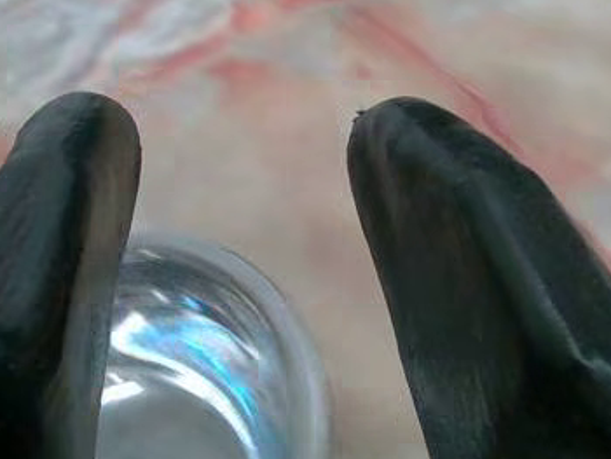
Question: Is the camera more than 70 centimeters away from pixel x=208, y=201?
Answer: No.

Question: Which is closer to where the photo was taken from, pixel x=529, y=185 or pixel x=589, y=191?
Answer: Pixel x=529, y=185.

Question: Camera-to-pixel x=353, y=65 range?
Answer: 31.9 centimeters.

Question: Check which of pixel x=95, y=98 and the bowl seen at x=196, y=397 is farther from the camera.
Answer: The bowl seen at x=196, y=397.

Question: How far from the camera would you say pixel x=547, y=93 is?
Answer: 26.2 centimeters.

